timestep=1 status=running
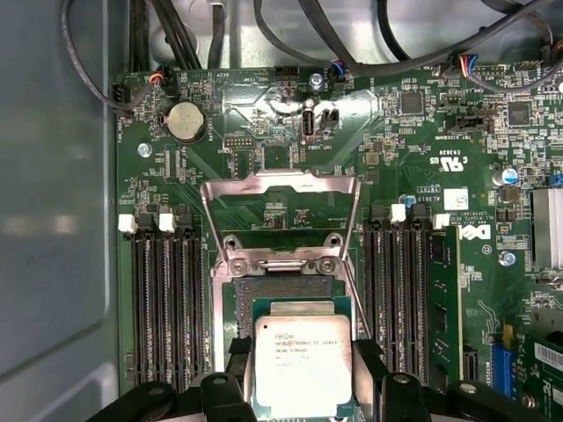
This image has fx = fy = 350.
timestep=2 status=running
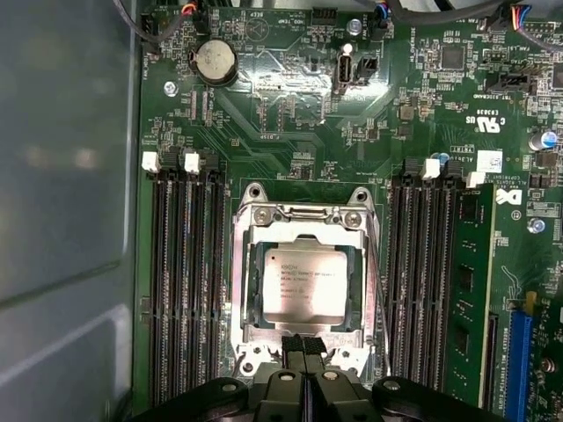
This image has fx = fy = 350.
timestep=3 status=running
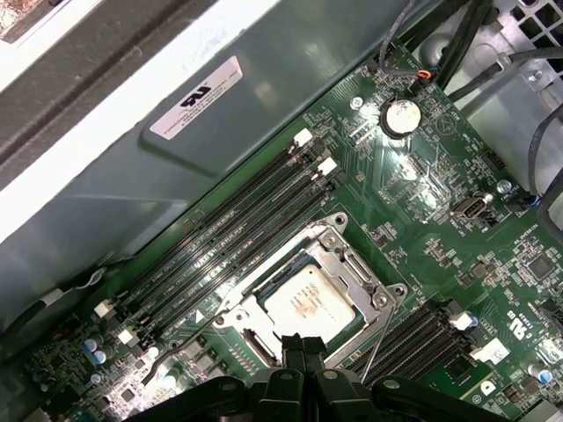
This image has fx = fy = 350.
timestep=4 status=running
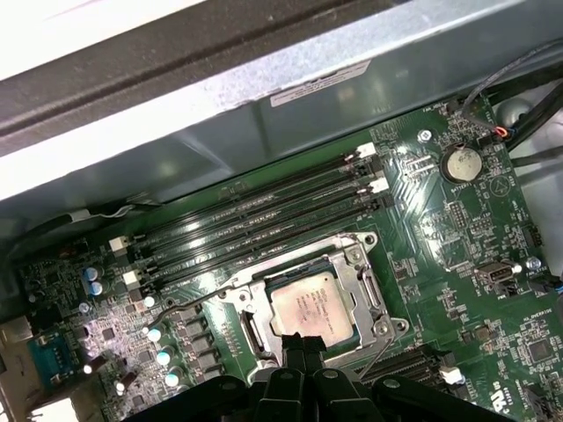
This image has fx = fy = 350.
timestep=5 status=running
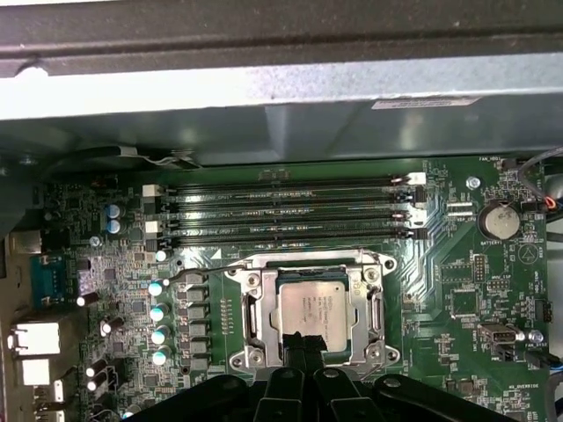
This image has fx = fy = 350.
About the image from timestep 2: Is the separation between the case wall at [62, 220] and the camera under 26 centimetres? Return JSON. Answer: {"value": true}
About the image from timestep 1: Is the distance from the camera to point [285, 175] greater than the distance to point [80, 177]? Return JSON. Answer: {"value": true}
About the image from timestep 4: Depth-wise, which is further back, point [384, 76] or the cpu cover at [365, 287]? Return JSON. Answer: {"value": "cpu cover at [365, 287]"}
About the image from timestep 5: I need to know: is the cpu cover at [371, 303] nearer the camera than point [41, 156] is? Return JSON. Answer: {"value": false}
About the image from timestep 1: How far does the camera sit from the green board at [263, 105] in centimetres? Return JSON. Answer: {"value_cm": 19.0}
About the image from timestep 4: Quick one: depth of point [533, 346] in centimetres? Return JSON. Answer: {"value_cm": 20.8}
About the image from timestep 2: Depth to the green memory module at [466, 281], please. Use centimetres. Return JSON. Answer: {"value_cm": 16.4}
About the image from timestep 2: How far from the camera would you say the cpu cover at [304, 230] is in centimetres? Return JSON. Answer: {"value_cm": 17.7}
